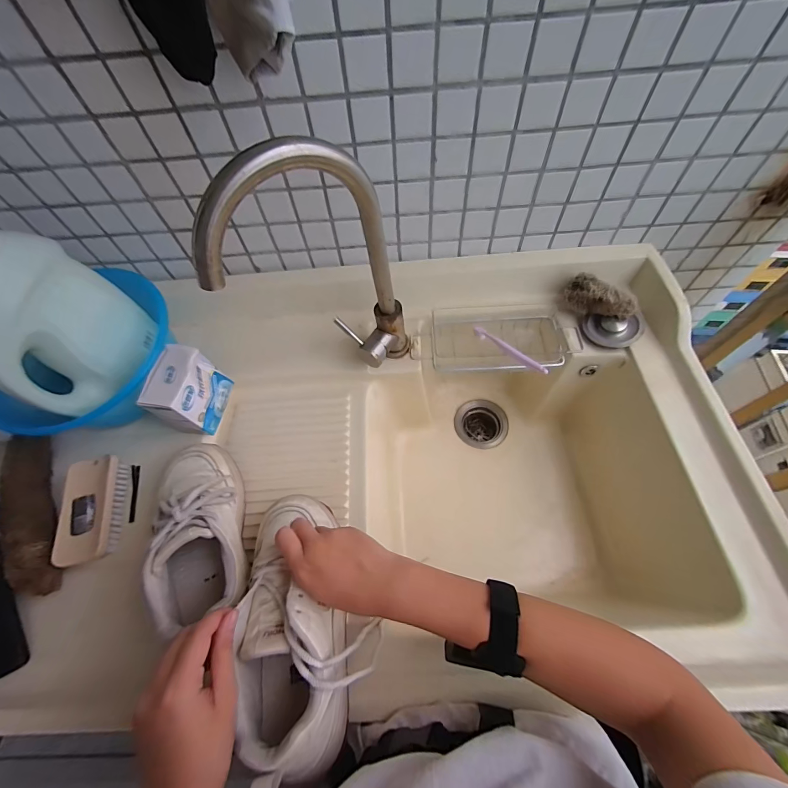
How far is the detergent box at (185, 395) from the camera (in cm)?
48.8
